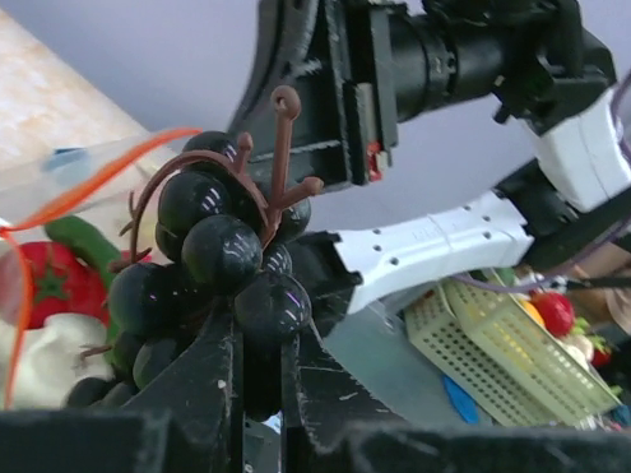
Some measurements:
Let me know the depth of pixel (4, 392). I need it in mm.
296 mm

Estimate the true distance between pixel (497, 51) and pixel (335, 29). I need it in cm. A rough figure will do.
11 cm

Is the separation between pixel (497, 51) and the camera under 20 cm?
nope

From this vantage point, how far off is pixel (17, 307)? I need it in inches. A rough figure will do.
12 in

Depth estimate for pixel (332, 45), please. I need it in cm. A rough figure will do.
27 cm

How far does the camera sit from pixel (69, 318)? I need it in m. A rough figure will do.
0.34 m

